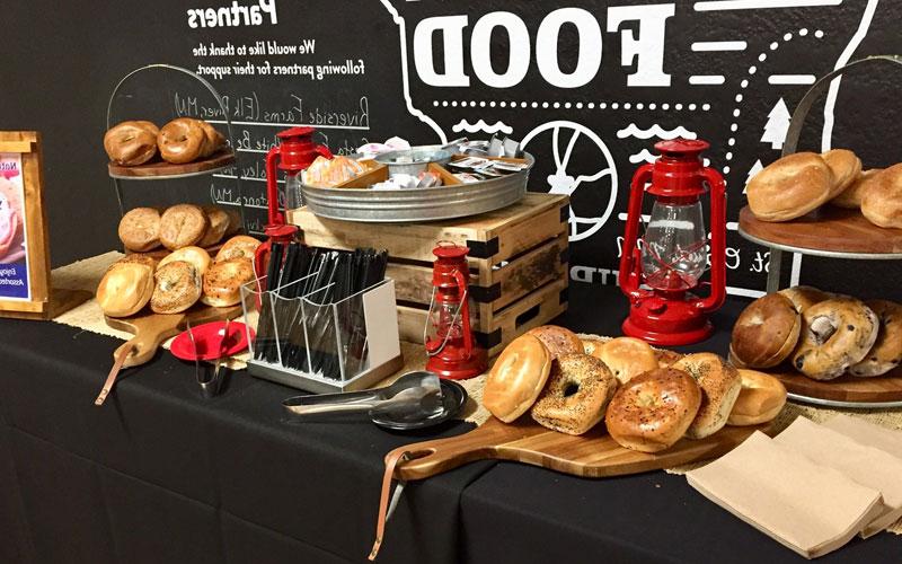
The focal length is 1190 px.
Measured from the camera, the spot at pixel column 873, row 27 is 6 ft away.
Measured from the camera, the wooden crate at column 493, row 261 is 6 ft away.
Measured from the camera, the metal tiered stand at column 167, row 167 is 8 ft away.
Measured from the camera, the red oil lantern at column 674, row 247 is 6 ft away.
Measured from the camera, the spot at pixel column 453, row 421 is 6 ft away.
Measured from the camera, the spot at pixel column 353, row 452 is 6 ft away.
